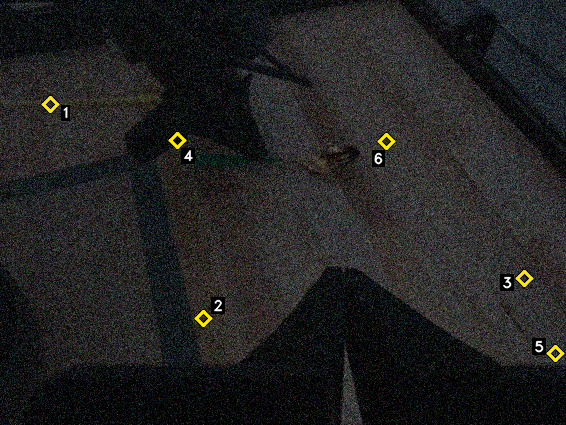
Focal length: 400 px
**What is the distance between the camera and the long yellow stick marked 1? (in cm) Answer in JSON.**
{"answer_cm": 45.8}

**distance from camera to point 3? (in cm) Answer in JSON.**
{"answer_cm": 32.4}

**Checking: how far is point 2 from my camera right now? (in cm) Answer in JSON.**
{"answer_cm": 31.0}

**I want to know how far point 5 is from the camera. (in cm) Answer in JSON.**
{"answer_cm": 28.6}

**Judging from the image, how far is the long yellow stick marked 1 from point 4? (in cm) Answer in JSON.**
{"answer_cm": 23.9}

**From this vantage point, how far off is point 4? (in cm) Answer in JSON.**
{"answer_cm": 31.3}

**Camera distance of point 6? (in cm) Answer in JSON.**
{"answer_cm": 42.0}

